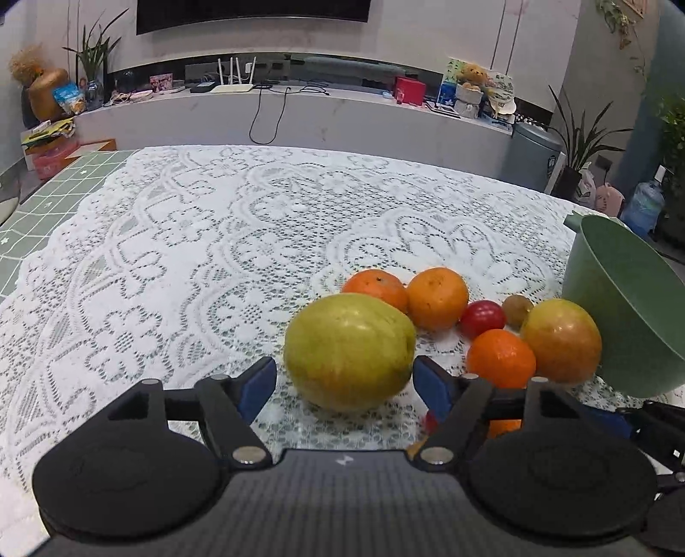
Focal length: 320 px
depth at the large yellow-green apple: 140 millimeters
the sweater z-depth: not in view
